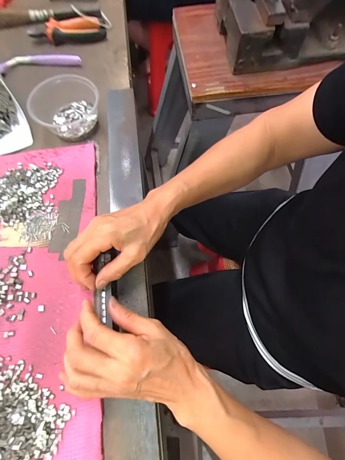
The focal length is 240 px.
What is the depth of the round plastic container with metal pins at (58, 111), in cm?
39.4
